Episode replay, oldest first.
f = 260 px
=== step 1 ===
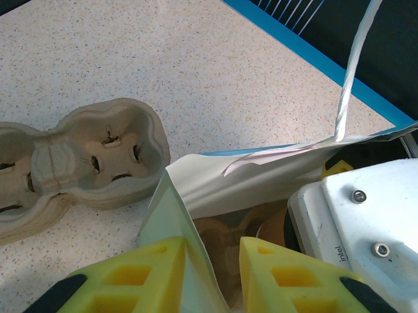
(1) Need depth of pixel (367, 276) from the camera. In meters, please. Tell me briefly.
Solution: Maybe 0.091 m.
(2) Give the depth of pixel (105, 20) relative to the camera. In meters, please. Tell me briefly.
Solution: Roughly 0.428 m from the viewpoint.
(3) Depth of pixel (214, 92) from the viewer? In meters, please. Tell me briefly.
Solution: Around 0.431 m.
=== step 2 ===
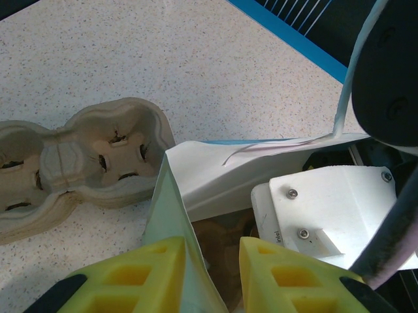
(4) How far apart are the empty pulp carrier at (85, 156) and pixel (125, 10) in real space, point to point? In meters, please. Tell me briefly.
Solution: It's about 0.327 m.
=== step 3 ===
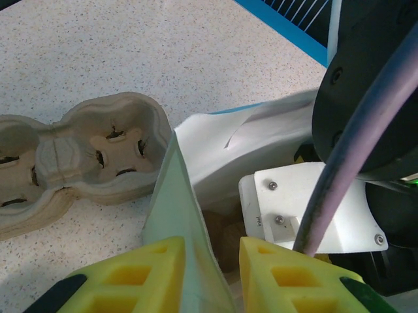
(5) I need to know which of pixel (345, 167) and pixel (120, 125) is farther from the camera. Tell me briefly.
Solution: Pixel (120, 125) is the farther one.
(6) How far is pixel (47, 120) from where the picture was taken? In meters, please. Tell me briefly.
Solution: 0.334 m from the camera.
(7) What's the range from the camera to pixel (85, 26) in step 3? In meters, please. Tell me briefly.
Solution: It's roughly 0.403 m from the lens.
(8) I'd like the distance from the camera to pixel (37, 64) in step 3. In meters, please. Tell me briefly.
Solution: Roughly 0.359 m from the viewpoint.
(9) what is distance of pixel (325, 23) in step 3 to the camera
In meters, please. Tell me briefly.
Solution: The depth is 0.516 m.
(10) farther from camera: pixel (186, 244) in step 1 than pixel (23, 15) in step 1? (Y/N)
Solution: N
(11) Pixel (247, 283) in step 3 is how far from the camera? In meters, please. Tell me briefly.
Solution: It's 0.076 m away.
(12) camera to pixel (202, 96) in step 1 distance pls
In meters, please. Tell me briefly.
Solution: About 0.421 m from the camera.
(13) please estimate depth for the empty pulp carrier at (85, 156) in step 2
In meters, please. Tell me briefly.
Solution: Its depth is about 0.250 m.
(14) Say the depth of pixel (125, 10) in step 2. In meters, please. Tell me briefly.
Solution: It's about 0.447 m away.
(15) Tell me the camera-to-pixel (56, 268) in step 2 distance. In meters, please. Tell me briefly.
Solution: 0.283 m, roughly.
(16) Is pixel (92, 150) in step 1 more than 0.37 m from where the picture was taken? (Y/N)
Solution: N
